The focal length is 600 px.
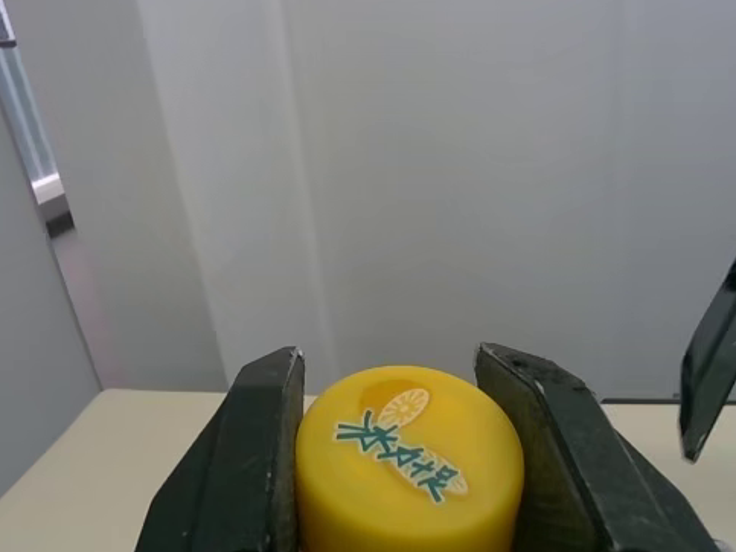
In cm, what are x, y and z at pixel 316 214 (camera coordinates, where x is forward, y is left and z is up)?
(102.1, 8.8, 10.4)

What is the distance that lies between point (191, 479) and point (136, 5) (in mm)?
767

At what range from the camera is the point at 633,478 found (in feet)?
0.21

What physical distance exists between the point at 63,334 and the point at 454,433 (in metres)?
0.88

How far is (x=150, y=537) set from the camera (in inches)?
2.30

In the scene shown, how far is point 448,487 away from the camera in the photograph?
0.07 meters

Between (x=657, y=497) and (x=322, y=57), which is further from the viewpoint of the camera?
(x=322, y=57)

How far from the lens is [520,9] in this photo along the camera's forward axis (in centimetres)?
86.3

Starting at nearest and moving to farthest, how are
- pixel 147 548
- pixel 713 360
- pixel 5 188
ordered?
pixel 147 548, pixel 713 360, pixel 5 188

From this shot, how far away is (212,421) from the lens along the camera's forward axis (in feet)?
0.23

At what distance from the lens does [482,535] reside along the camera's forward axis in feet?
0.22

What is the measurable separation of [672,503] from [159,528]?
2.07 inches

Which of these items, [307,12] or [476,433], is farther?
[307,12]

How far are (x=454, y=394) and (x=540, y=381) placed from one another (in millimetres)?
12

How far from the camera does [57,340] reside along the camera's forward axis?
32.45 inches

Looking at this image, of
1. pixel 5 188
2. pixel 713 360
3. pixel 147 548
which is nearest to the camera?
pixel 147 548

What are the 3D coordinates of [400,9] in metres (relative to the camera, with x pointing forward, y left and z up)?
(0.879, -0.045, 0.381)

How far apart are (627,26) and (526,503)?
0.93 metres

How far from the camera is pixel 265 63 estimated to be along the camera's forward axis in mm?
931

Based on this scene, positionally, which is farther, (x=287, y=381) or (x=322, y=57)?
(x=322, y=57)

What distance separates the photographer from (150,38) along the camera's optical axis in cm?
71.6

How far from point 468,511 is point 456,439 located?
11mm

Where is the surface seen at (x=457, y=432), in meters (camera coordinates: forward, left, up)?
(0.078, -0.012, -0.021)
